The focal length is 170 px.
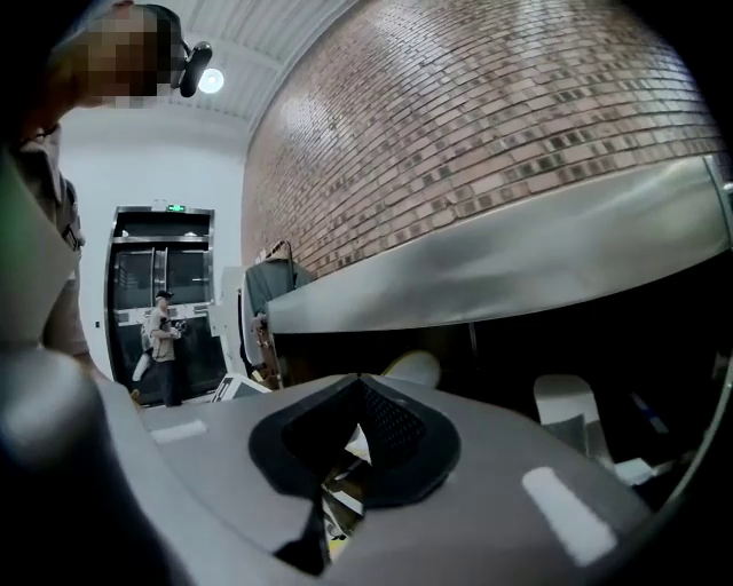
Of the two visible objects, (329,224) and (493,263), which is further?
(329,224)

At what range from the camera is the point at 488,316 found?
0.380 ft

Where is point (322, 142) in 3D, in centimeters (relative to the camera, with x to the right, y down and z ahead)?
(-30.3, -112.4, 103.3)

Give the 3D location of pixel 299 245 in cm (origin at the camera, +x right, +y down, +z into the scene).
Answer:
(-49.4, -37.5, 127.7)

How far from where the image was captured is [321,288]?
0.242m

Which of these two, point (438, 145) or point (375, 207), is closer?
point (438, 145)

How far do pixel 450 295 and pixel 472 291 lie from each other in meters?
0.018

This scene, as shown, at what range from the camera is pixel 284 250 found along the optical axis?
101.2cm

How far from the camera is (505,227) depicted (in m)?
0.101

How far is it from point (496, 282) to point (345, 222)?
3.051 feet

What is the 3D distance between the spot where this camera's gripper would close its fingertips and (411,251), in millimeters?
114

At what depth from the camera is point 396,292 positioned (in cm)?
16.4

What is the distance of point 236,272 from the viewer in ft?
6.608

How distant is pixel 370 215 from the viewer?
81.1 cm

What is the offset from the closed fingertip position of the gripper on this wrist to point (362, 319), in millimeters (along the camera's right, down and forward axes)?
(6, -23, 89)

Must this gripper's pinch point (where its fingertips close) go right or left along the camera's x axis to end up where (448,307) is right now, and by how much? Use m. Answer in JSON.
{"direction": "right", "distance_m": 0.077}

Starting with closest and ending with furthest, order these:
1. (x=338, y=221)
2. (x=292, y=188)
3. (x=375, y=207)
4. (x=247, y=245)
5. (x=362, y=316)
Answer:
1. (x=362, y=316)
2. (x=375, y=207)
3. (x=338, y=221)
4. (x=292, y=188)
5. (x=247, y=245)

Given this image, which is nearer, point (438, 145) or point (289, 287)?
point (438, 145)

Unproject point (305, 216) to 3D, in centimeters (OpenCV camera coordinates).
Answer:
(-43.5, -57.7, 120.4)

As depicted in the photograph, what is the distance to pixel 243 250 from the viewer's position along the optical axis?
2.665 metres

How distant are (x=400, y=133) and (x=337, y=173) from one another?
1.486 ft

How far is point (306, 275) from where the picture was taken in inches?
43.44

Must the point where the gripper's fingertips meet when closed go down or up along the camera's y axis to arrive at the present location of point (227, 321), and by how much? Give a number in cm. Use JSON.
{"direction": "down", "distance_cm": 29.5}

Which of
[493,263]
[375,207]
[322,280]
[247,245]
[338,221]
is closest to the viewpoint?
[493,263]

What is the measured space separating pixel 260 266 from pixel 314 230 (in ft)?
1.451

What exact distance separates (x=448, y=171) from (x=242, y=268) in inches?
98.15

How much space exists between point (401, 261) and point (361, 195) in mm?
836
